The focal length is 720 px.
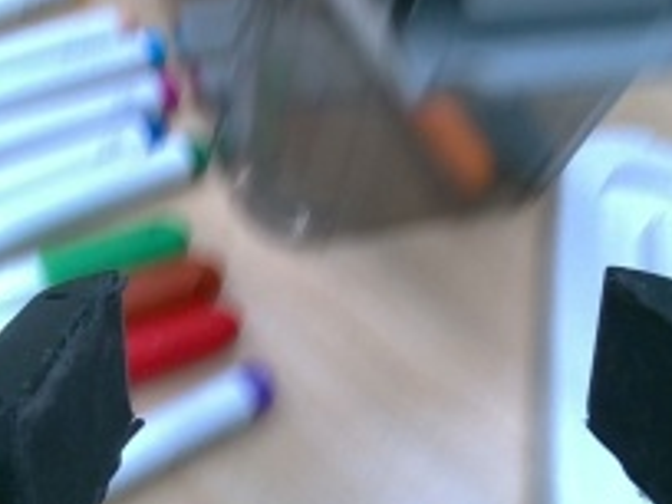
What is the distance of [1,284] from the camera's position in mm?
201

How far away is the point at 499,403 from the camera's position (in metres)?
0.226

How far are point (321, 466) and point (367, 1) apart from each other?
0.125 meters

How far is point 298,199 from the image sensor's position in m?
0.226

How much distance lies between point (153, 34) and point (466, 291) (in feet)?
0.515

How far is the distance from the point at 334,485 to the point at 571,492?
66mm

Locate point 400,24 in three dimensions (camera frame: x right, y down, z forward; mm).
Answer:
(13, -49, 154)

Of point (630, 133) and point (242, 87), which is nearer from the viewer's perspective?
point (242, 87)

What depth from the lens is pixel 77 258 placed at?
0.210m

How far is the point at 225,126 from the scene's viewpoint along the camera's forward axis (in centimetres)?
23.4

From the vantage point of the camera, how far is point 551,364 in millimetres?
227

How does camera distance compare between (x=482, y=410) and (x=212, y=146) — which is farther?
(x=212, y=146)

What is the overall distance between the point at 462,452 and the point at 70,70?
19.1 centimetres

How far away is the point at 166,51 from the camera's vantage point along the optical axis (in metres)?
0.286

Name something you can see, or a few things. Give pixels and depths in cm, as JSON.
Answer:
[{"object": "purple-capped marker", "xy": [196, 420], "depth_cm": 18.9}]

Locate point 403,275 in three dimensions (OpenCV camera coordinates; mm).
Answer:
(23, 8, 249)

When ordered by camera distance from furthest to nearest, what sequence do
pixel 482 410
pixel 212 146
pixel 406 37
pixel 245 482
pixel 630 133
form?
pixel 630 133
pixel 212 146
pixel 482 410
pixel 245 482
pixel 406 37

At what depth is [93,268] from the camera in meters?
0.212
